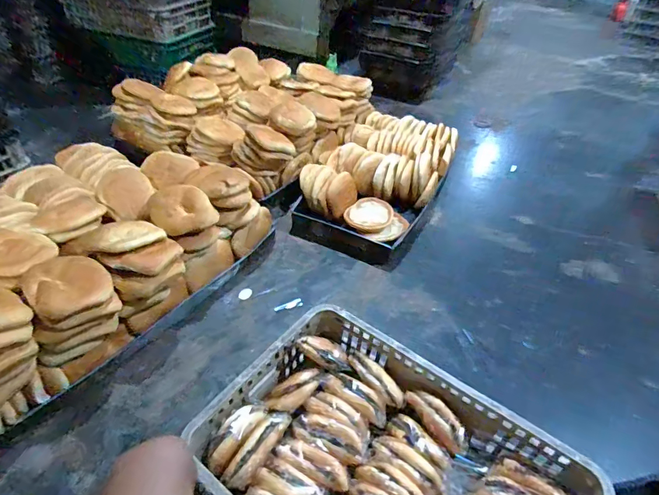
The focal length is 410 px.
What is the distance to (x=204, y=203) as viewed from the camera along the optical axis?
105.5cm

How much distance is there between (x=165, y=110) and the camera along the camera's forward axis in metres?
1.503

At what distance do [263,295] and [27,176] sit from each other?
33.91 inches

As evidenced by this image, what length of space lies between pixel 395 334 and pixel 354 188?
1.830ft

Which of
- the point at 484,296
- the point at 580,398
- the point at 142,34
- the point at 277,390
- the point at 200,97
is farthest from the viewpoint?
the point at 142,34

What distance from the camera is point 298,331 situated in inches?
35.44

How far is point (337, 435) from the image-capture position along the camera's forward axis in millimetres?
758

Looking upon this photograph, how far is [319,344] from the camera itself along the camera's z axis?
2.822 feet

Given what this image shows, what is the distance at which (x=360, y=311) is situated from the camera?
1.169 metres

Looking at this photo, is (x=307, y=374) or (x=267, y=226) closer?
(x=307, y=374)

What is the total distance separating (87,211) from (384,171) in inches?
37.26

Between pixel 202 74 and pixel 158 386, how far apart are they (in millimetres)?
1242

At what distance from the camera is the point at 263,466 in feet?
2.363

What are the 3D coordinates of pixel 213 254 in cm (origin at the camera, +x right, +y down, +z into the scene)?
(-30.8, 1.9, 108.9)

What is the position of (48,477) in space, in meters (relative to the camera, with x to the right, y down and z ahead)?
(-0.562, 0.459, 0.819)

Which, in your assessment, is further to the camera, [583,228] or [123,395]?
[583,228]

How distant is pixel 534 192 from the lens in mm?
1923

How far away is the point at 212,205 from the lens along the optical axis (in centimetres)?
106.2

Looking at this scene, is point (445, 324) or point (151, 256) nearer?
point (151, 256)

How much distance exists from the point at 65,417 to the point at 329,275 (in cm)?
73.8

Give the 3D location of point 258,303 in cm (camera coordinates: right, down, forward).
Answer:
(-20.4, 16.1, 116.7)

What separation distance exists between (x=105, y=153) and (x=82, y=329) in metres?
0.834

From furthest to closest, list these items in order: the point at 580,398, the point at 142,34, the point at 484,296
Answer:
the point at 142,34 > the point at 484,296 > the point at 580,398
